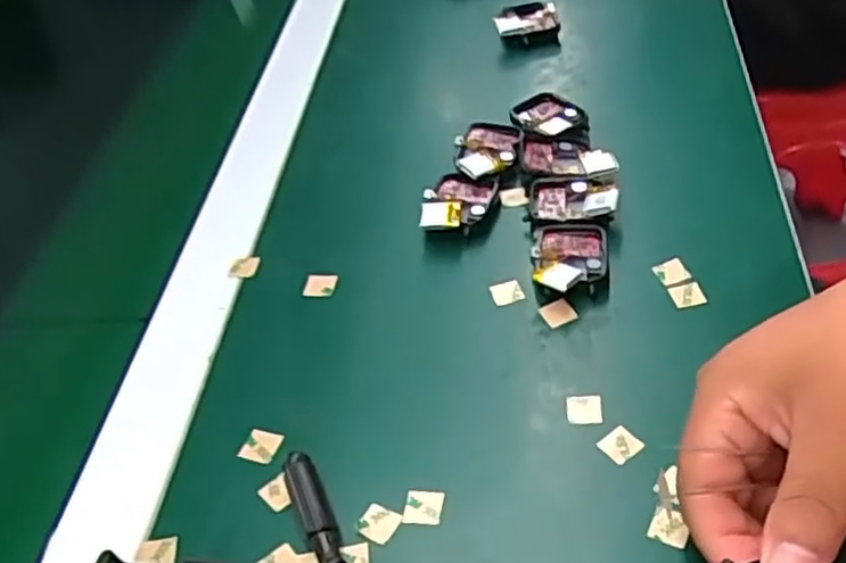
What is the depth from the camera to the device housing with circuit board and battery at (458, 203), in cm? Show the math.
Edge pixels: (421, 203), (496, 203)
Real span across the line of sight ≈ 4.2 cm
Apparent span = 496 - 421 = 75 px
Focal length ≈ 780 px
Distance from the camera = focal length * real span / apparent span = 780 * 4.2 / 75 = 43.7 cm
